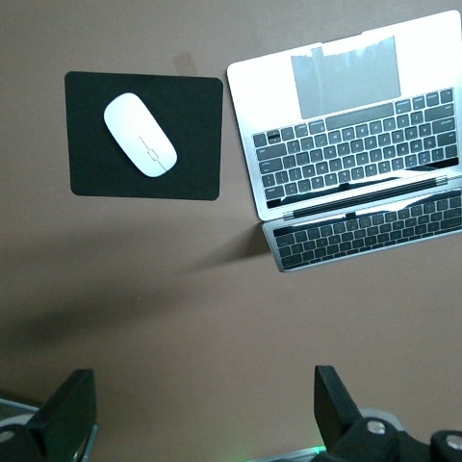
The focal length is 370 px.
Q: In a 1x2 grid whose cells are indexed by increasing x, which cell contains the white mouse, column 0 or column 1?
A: column 0
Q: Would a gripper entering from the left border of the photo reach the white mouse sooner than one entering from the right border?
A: yes
